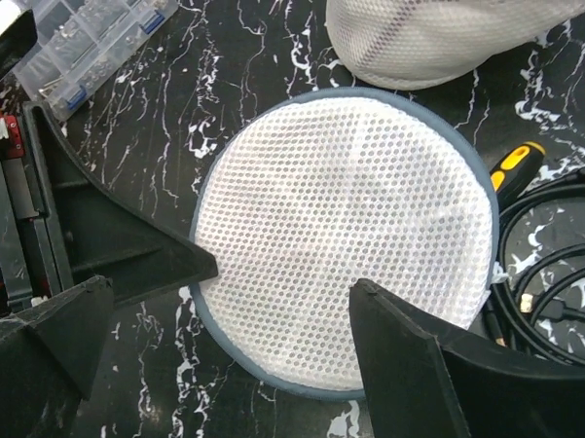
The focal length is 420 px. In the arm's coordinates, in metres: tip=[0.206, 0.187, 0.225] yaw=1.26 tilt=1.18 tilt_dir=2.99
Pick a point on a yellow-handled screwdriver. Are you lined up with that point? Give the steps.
Yellow-handled screwdriver: pixel (514, 172)
Where the gripper would land, going straight down: (291, 311)
Error right in the image ≈ 0.141 m
Error up in the image ≈ 0.101 m
Image right, in the arm's axes = (cos(yaw), sin(yaw)) = (cos(1.26), sin(1.26)) = (0.306, 0.952)
Image up, in the arm's axes = (-sin(yaw), cos(yaw)) = (-0.952, 0.306)
Move = error right · image right + error up · image up = 0.141 · (0.306, 0.952) + 0.101 · (-0.952, 0.306) = (-0.053, 0.165) m
Goal = tip + move = (0.206, 0.187) + (-0.053, 0.165) = (0.153, 0.352) m
Distance to move = √((-0.053)² + 0.165²) = 0.173 m
Lined up (within 0.02 m)? 0.173 ≥ 0.02, so no
